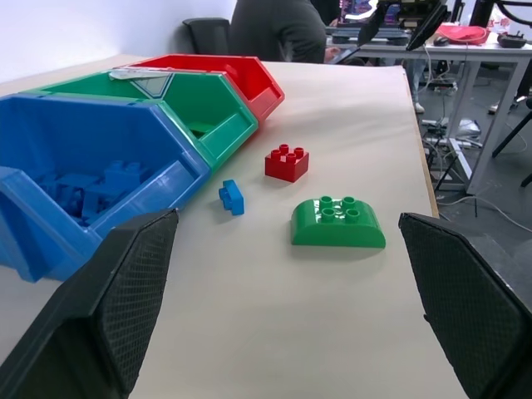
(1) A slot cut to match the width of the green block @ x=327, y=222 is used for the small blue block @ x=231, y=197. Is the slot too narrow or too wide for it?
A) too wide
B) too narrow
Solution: A)
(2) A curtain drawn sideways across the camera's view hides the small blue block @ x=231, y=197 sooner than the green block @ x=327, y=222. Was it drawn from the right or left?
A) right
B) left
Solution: B)
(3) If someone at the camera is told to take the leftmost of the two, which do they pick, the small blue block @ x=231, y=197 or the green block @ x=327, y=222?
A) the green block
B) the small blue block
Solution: B)
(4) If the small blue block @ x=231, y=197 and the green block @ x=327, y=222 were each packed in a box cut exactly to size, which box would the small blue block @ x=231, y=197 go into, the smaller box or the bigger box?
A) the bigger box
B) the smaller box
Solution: B)
